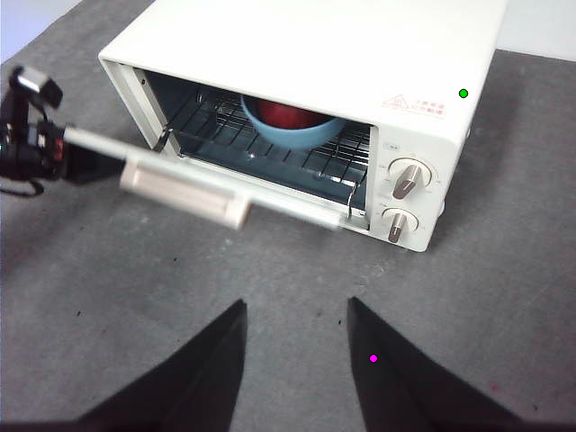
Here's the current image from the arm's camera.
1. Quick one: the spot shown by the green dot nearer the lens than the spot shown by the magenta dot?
No.
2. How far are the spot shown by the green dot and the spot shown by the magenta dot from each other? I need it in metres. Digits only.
0.297
